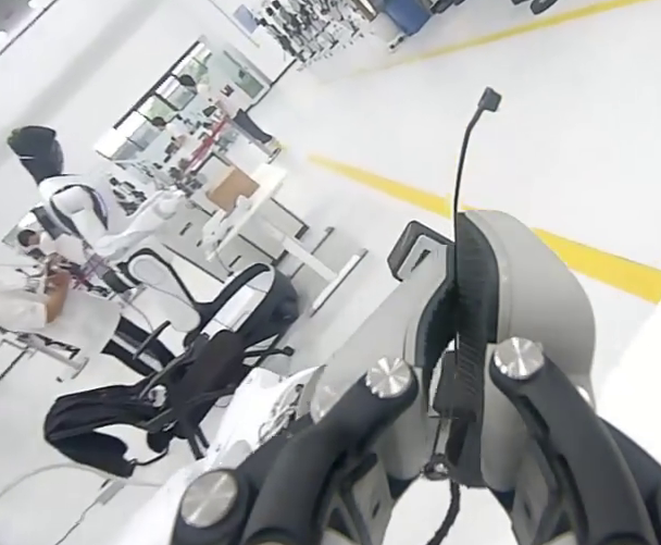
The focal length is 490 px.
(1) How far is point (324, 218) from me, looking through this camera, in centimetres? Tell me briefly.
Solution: The depth of point (324, 218) is 378.2 centimetres.
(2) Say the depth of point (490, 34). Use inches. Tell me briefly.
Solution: Along the camera's viewing axis, point (490, 34) is 138.6 inches out.
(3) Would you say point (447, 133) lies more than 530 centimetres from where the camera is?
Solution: no
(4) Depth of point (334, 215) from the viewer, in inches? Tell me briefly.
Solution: Seen from the camera, point (334, 215) lies at a depth of 143.9 inches.
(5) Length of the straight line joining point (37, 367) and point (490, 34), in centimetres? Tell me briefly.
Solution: Point (37, 367) and point (490, 34) are 528.7 centimetres apart.
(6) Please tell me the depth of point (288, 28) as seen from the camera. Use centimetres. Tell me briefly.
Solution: The depth of point (288, 28) is 659.9 centimetres.
